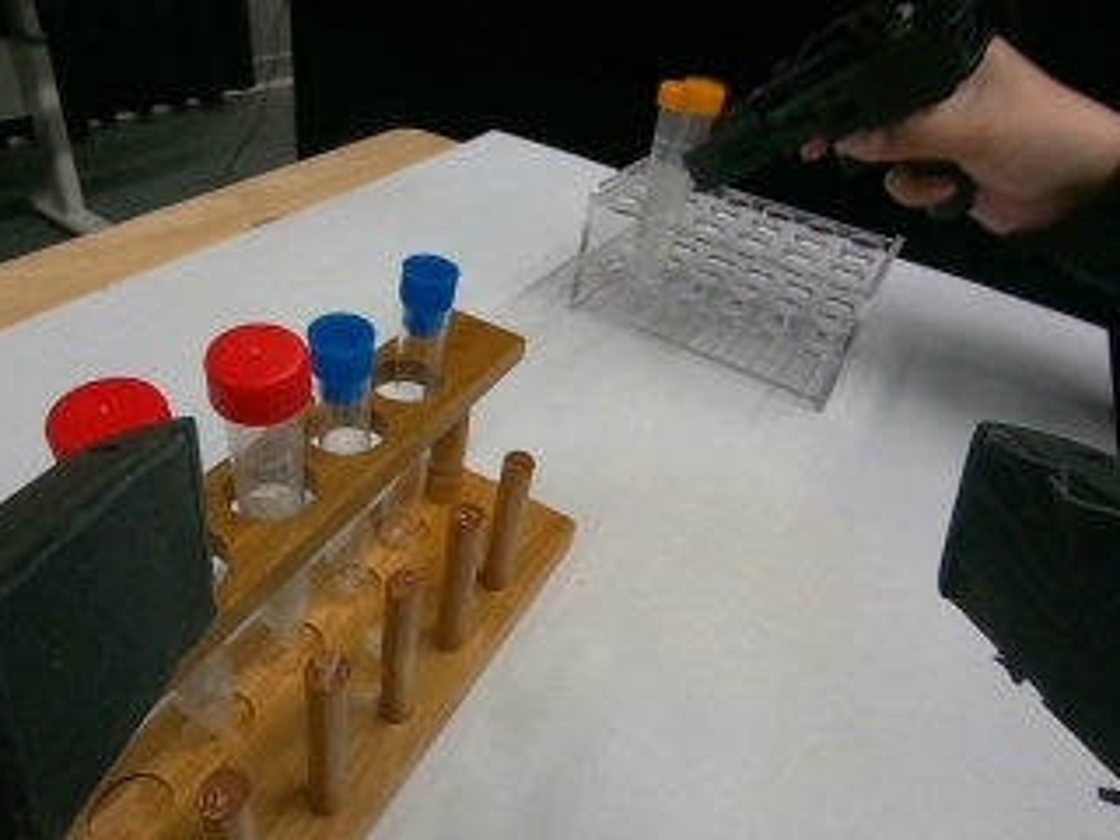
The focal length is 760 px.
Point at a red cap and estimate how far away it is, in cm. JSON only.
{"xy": [260, 372], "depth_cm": 15.0}
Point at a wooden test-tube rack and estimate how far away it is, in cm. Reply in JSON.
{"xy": [145, 796], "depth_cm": 19.4}
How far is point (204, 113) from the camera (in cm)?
240.7
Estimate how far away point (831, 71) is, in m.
0.37
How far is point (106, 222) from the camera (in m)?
1.78
